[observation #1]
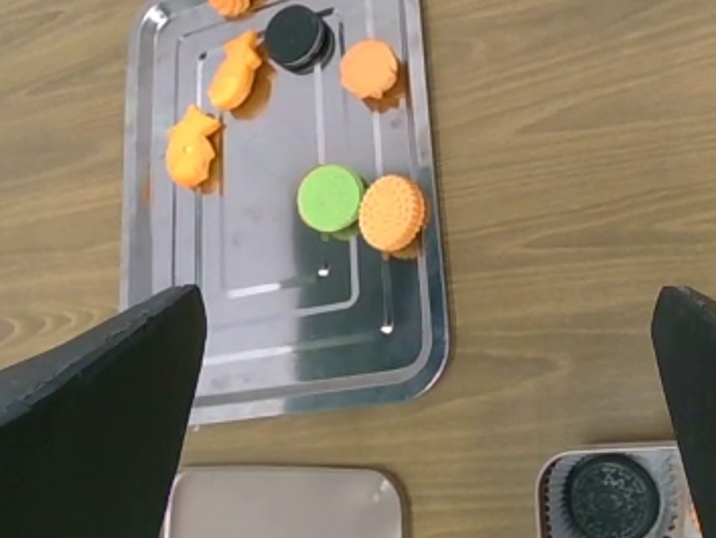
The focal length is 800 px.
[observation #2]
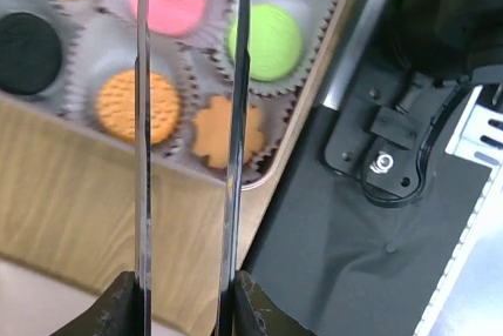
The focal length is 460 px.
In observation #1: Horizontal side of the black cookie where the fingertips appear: left
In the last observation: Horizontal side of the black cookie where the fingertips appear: right
